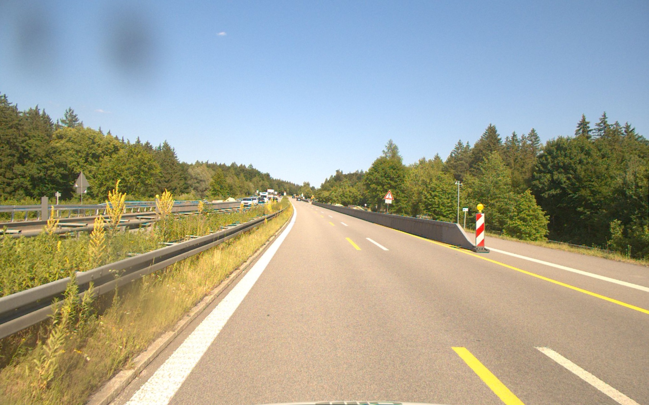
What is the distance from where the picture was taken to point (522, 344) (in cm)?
597

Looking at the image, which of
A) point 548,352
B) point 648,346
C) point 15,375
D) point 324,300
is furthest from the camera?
point 324,300

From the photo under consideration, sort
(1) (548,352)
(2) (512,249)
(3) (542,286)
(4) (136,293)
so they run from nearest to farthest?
(1) (548,352) → (4) (136,293) → (3) (542,286) → (2) (512,249)

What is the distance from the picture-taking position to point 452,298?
8.84m

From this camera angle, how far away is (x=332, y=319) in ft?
23.7

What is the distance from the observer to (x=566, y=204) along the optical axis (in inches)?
2371

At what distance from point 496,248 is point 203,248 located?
11.1 metres

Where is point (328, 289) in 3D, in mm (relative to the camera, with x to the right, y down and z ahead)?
(-34, 1519, 9610)

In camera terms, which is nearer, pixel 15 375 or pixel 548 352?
pixel 15 375

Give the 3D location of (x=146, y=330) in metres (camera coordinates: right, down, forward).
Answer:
(-1.89, 1.29, 5.62)

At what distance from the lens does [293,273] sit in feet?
38.6

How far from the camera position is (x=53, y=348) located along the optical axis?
3.89 metres

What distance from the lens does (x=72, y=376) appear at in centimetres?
412

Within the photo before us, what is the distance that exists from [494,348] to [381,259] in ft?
29.5

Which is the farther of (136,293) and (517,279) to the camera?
(517,279)

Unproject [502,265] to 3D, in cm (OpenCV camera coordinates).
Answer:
(425, 156, 1345)

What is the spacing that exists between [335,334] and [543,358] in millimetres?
2249

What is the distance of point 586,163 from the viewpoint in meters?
62.1

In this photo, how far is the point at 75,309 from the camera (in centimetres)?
470

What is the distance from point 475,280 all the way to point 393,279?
1.61 metres

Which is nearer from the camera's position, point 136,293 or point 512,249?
point 136,293

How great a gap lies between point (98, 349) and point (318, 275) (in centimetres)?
678

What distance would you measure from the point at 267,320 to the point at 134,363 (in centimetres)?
245
